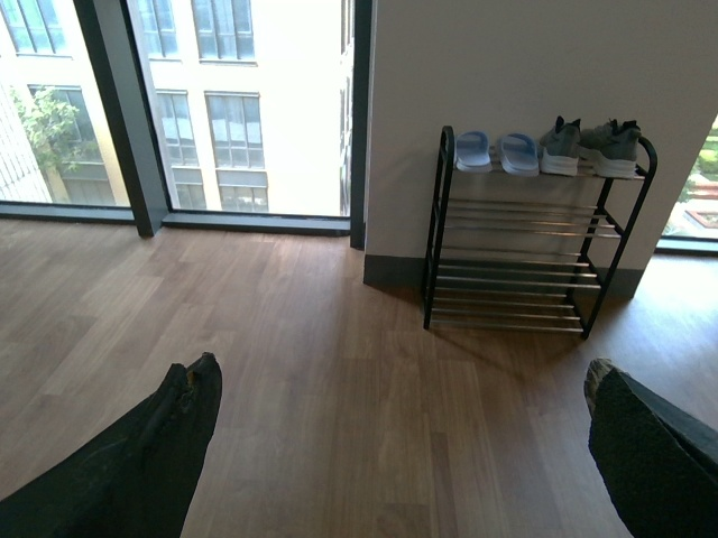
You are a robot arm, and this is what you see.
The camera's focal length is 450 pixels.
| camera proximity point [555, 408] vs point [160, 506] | Point [160, 506] |
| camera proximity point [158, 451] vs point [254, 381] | Point [158, 451] |
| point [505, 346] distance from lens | 118.3 centimeters |
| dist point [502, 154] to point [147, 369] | 100.9 centimeters |
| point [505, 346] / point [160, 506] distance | 119.4 centimeters |
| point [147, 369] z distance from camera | 110.8 centimeters |
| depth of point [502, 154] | 105.2 centimeters |
